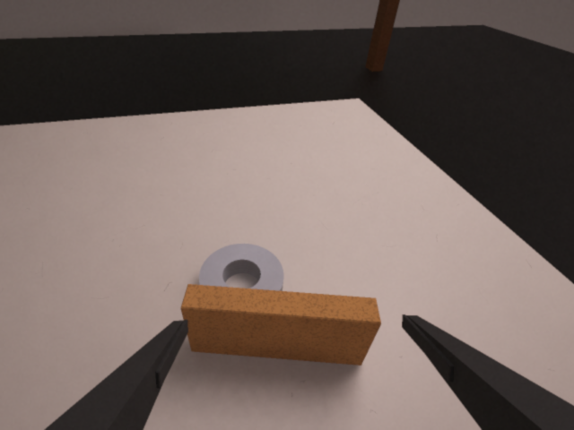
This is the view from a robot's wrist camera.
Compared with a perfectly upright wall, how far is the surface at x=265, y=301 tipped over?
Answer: 90 deg.
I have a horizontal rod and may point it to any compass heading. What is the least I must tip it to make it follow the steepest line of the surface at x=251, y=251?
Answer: 0 deg.
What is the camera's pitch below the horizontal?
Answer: 41 deg.
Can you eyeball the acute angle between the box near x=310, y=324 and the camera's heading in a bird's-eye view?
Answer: 88 deg.
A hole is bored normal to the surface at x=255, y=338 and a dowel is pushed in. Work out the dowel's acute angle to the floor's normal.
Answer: 90 deg.
